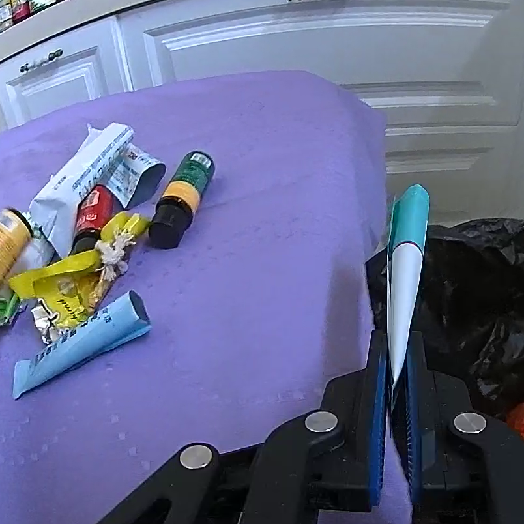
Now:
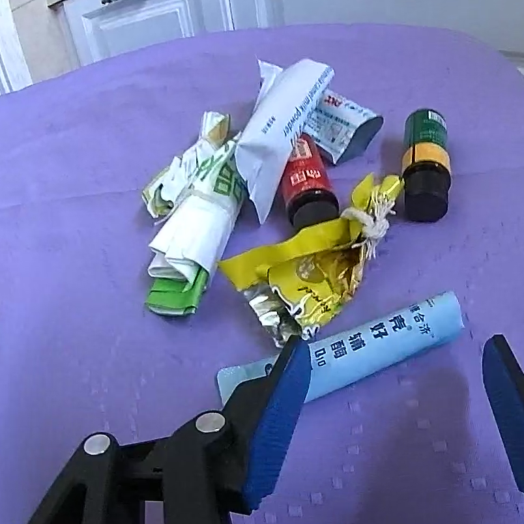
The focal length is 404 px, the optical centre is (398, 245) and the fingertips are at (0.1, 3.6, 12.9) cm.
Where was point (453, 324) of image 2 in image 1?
[129, 320]
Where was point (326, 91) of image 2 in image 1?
[126, 148]
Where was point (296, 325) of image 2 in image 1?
[55, 328]
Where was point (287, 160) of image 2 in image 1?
[77, 208]
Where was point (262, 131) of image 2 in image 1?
[54, 188]
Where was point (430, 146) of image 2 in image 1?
[177, 184]
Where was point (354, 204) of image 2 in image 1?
[102, 238]
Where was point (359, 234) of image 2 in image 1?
[101, 260]
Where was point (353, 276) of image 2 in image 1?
[95, 292]
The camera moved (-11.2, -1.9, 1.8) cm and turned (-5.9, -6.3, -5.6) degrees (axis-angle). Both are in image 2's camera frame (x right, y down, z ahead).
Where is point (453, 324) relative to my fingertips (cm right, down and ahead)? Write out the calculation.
Match in image 1: (129, 320)
Lens distortion: too large to triangulate
Depth ≈ 12.9 cm
Right of the camera = (x − centre x) × depth / focal length = (453 − 398) × 12.9 / 404 = 1.8 cm
Down from the camera = (y − centre y) × depth / focal length = (324 − 245) × 12.9 / 404 = 2.5 cm
From the fingertips = (right, down, depth) − fingertips = (1.8, 2.5, 12.9) − (0.1, 3.6, 12.9) = (1.7, -1.1, 0.0) cm
If I closed now, would that point be between the fingertips? maybe
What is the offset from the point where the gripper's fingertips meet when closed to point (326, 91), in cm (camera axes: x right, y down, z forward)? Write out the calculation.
Match in image 1: (126, 148)
Lens distortion: too large to triangulate
Depth ≈ 22.9 cm
Right of the camera ≈ -4.4 cm
Down from the camera ≈ -9.3 cm
From the fingertips = (right, down, depth) − fingertips = (-4.4, -9.3, 22.9) − (0.1, 3.6, 12.9) = (-4.5, -12.9, 10.0) cm
If I closed now, would that point be between the fingertips? no
